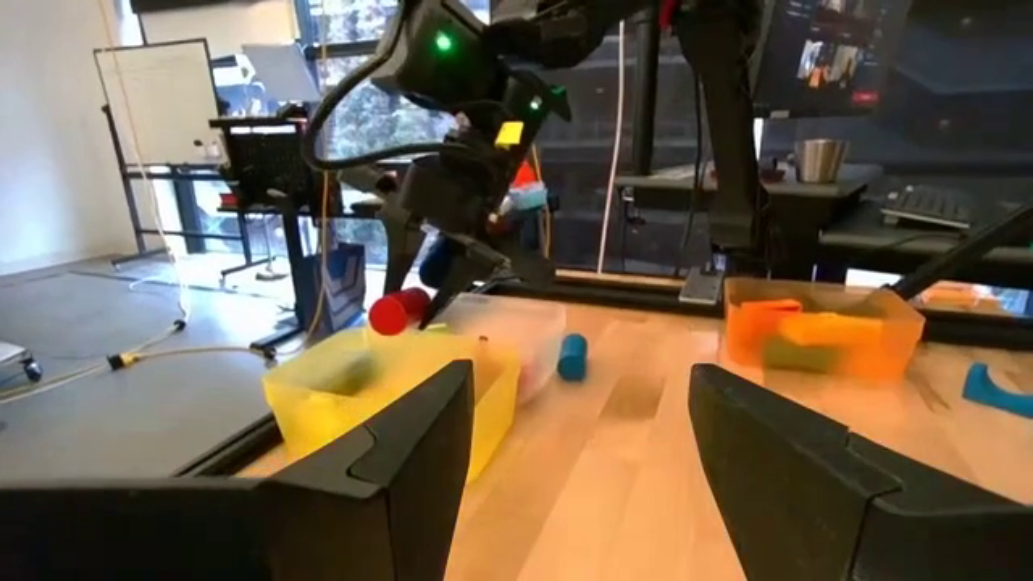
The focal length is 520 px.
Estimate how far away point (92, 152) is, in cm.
411.5
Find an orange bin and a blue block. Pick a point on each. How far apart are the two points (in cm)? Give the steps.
Orange bin: at (819, 328), depth ~ 53.8 cm
Blue block: at (572, 368), depth ~ 54.1 cm
Gap across the image ~ 26.0 cm
Depth gap = 54.1 - 53.8 = 0.3 cm
Total distance = sqrt(gap across the image**2 + depth gap**2) = sqrt(26.0**2 + 0.3**2) = 26.0 cm
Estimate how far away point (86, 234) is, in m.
4.215
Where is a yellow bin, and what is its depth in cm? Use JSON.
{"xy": [357, 372], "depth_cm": 51.7}
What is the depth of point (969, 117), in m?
2.971
